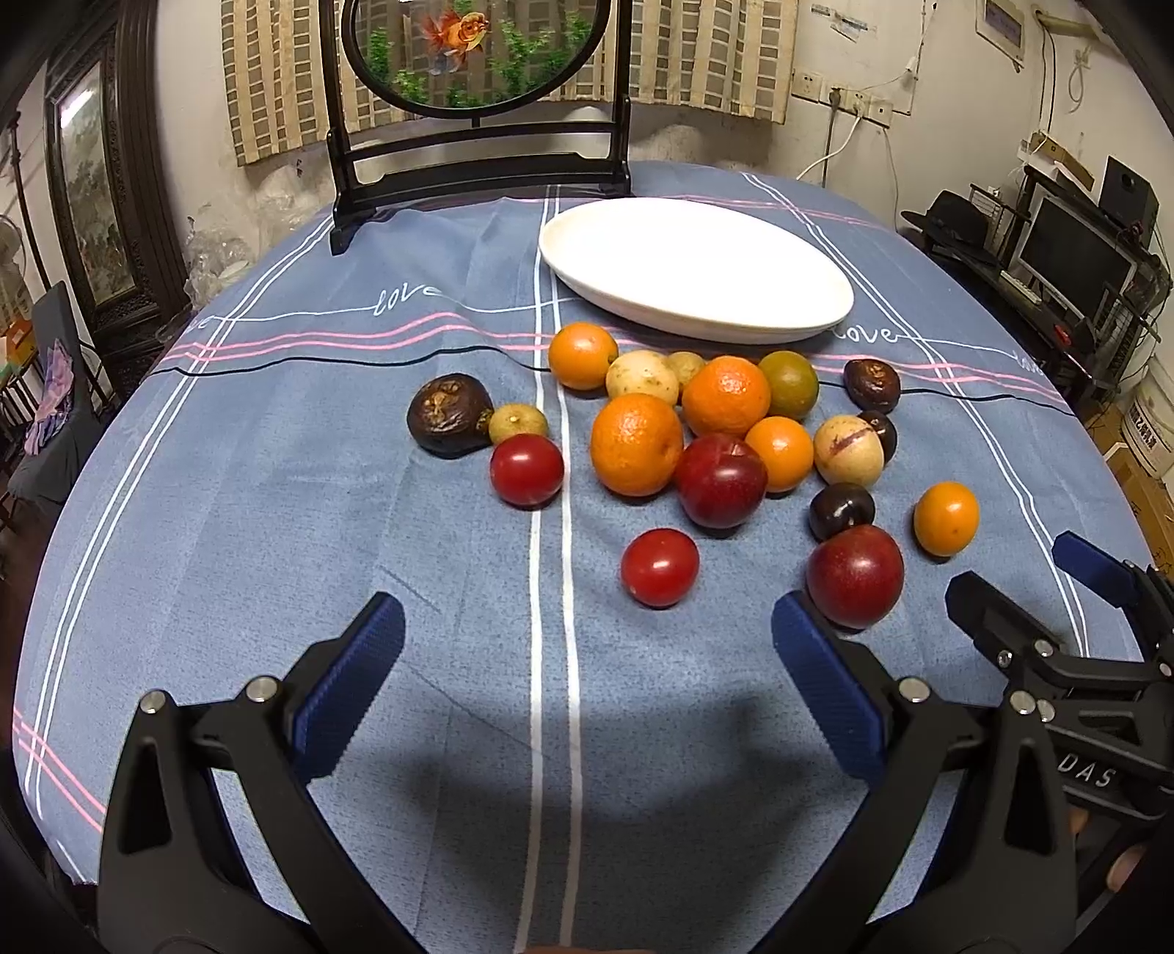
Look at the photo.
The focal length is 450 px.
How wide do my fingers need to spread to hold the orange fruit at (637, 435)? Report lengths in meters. Roughly 0.038 meters.
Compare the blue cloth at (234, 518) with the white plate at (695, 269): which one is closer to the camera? the blue cloth
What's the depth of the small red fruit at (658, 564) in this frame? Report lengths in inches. Looks like 6.1 inches.
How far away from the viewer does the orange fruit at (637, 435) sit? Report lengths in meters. I'd estimate 0.182 meters.
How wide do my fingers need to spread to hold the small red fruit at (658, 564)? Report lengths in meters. Just about 0.028 meters.
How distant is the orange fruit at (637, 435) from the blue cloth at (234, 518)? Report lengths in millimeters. Somewhere around 212 millimeters.
